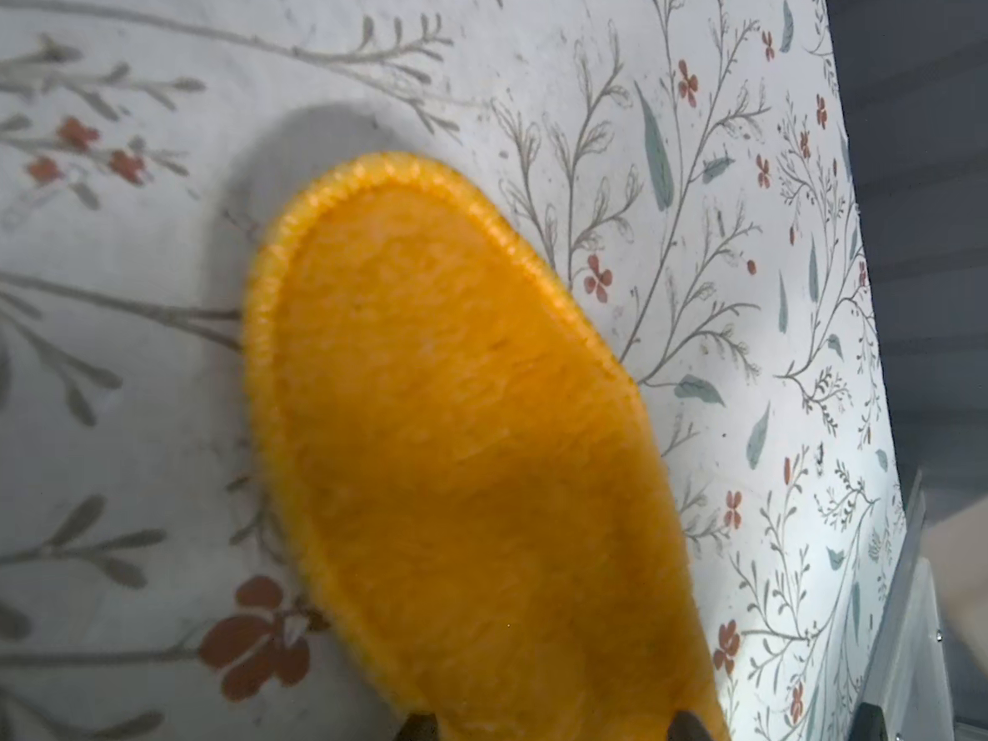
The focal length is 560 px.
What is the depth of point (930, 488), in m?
0.461
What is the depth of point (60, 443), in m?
0.071
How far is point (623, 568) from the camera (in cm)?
13.2
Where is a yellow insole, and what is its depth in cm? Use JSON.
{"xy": [461, 463], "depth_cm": 11.0}
